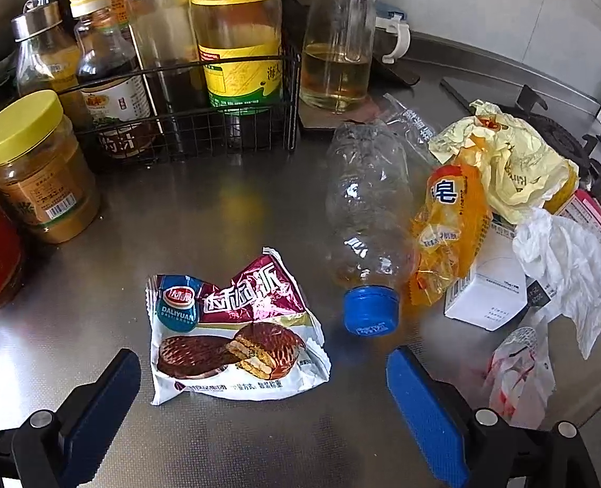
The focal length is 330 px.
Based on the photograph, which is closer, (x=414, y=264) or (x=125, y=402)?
(x=125, y=402)

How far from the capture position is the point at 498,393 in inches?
6.21

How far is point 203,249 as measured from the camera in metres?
0.223

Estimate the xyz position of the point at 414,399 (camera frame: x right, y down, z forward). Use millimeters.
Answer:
(36, 47, 88)

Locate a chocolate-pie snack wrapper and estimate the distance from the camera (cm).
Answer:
[237,331], 17.8 cm

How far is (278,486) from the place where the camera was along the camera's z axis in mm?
138

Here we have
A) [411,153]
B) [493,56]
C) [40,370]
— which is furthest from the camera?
[493,56]

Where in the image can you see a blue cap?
[371,312]

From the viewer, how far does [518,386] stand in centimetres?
14.7

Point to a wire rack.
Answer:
[182, 133]

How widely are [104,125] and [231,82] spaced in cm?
11.1

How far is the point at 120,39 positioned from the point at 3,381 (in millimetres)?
270

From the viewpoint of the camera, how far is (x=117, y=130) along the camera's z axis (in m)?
0.228

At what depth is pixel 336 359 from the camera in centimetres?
18.6

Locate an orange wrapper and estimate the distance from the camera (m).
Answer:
(451,234), 0.161 m

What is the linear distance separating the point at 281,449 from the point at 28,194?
231 millimetres

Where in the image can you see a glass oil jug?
(338, 38)

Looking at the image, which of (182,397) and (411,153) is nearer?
(182,397)

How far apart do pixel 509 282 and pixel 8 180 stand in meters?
0.334

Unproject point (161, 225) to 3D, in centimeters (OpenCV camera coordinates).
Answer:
(-10.6, -1.5, 23.3)

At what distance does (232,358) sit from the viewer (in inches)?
5.73

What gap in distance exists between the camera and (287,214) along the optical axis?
0.818 ft
